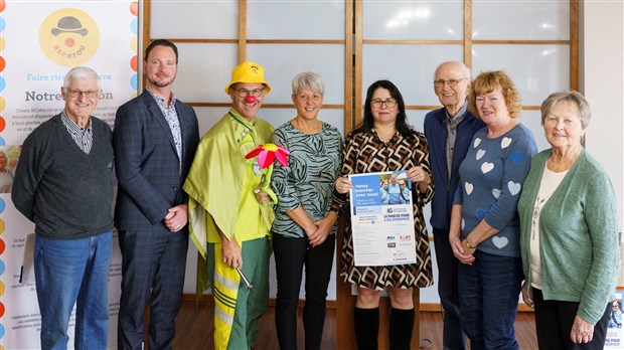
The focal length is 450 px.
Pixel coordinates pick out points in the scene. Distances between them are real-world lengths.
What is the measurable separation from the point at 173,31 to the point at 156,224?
191 centimetres

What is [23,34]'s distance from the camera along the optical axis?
246 centimetres

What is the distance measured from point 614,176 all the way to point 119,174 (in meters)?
3.33

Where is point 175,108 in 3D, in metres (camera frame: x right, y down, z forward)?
(-0.72, -0.35, 2.36)

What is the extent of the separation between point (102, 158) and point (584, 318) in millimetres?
2122

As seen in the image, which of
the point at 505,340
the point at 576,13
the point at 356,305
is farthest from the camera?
the point at 576,13

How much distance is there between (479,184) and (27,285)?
243cm

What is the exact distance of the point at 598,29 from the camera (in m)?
3.27

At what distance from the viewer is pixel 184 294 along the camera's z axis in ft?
11.9

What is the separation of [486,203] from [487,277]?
0.31 metres

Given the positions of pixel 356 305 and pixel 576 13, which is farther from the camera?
pixel 576 13

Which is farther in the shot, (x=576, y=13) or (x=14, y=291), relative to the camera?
(x=576, y=13)

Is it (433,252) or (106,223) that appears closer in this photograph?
(106,223)

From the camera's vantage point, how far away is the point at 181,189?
2.32 m

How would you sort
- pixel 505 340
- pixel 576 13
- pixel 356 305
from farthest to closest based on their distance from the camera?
1. pixel 576 13
2. pixel 356 305
3. pixel 505 340

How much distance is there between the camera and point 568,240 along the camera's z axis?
1.56m

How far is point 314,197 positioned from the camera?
2.21 metres

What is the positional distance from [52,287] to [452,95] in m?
2.14

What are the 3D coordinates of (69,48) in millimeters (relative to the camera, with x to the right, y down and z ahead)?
(-1364, -712, 2521)

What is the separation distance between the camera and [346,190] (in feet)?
6.99

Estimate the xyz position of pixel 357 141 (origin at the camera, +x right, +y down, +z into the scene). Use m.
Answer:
(0.23, -0.17, 2.20)

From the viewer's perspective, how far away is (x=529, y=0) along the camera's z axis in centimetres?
342

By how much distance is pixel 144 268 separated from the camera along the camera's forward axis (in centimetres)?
223
